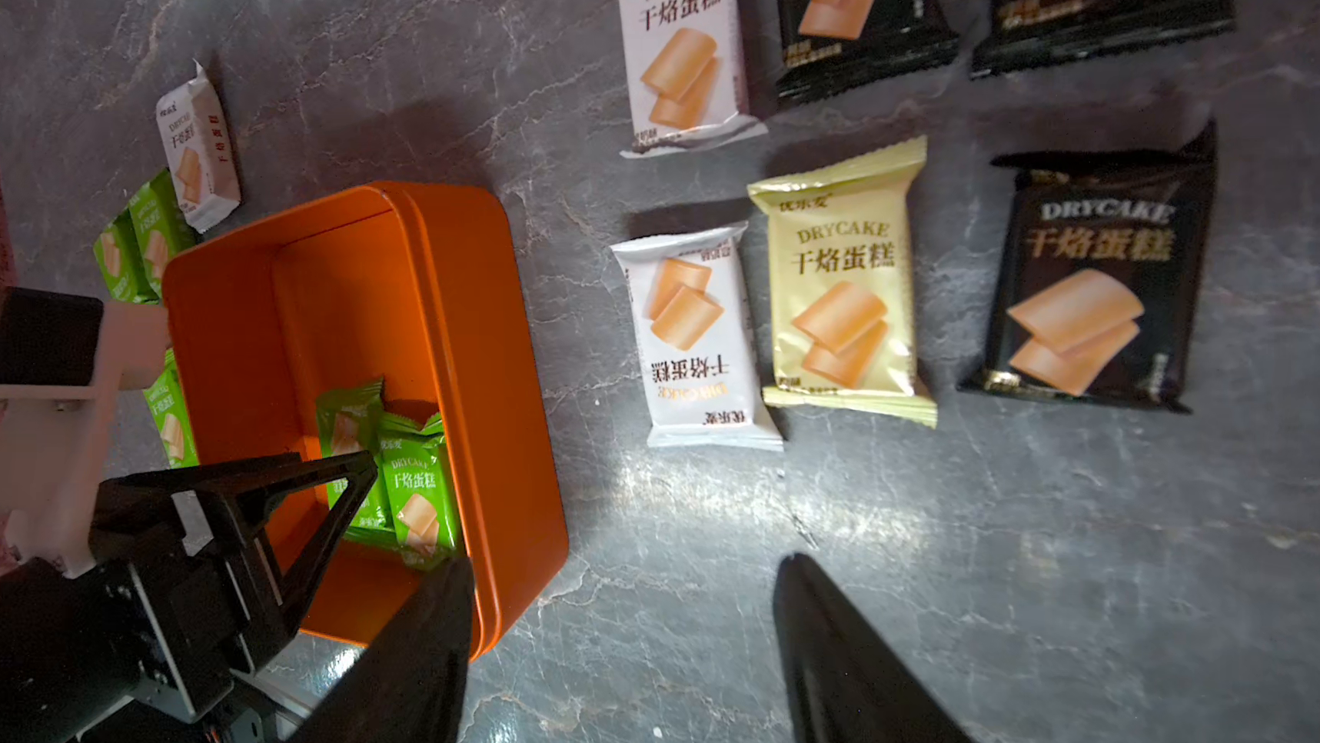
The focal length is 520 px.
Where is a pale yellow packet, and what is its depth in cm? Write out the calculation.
Pixel: (842, 278)
Edges: (837, 164), (846, 407)
Apparent size = sqrt((846 - 837)**2 + (407 - 164)**2) = 243 px
Actual size ~ 7.6 cm
Depth = focal length * actual size / apparent size = 520 * 7.6 / 243 = 16.3 cm
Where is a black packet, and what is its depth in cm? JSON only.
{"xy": [1090, 282], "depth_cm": 14.4}
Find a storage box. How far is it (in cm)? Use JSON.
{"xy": [483, 322], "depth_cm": 21.8}
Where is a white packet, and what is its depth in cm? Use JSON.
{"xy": [679, 11], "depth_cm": 18.4}
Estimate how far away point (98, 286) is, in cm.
43.6
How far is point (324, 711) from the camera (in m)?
0.06
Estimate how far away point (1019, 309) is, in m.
0.15
